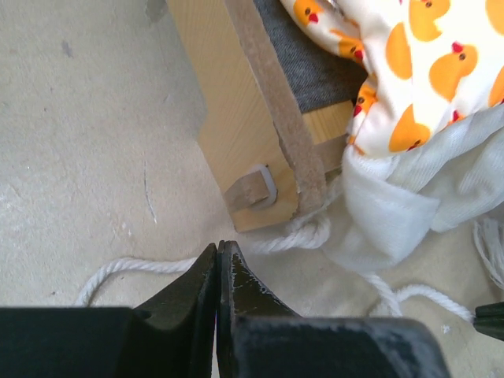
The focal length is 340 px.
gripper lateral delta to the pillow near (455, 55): 7 centimetres to the right
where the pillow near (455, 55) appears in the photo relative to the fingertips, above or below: above
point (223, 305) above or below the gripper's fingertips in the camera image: below
